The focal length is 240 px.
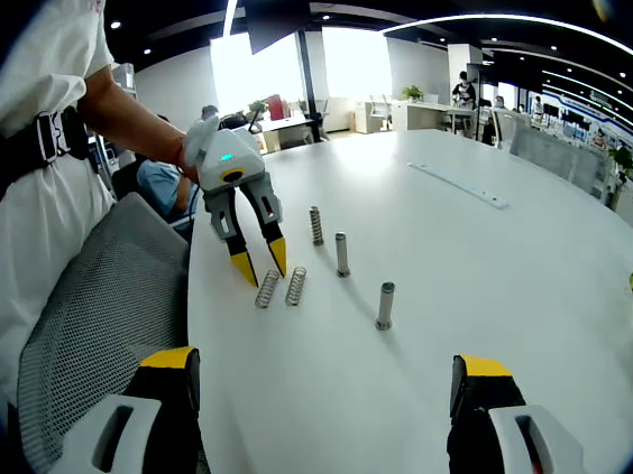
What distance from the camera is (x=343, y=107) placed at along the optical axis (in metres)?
4.41

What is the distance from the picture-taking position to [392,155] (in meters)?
0.69

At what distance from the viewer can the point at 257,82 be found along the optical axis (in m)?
3.52

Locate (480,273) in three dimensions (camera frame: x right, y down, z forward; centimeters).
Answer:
(21.7, 4.8, 25.8)

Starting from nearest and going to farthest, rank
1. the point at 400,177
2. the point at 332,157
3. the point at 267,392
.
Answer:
the point at 267,392
the point at 400,177
the point at 332,157

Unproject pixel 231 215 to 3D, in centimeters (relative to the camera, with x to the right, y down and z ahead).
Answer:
(-10.2, -2.6, 27.2)

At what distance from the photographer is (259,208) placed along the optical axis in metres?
0.28

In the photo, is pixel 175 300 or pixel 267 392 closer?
pixel 267 392

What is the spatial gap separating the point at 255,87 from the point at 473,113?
150.90 inches

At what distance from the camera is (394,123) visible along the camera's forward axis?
3820mm

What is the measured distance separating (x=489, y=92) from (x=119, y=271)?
5698 millimetres

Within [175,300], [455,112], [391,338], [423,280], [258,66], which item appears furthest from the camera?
[258,66]

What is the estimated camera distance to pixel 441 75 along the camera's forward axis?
4.23 m

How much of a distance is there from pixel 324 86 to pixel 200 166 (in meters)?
4.83

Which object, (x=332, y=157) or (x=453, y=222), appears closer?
(x=453, y=222)

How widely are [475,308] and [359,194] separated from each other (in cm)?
32.3

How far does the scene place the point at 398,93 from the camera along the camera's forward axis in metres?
4.38

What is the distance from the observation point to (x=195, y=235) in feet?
1.39

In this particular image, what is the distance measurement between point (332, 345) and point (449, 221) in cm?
29.4

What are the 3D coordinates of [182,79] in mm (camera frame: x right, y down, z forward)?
(-2369, -2810, 3019)

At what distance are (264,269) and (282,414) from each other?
19.6 centimetres

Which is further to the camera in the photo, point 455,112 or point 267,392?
point 455,112

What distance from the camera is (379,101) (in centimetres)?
402.3
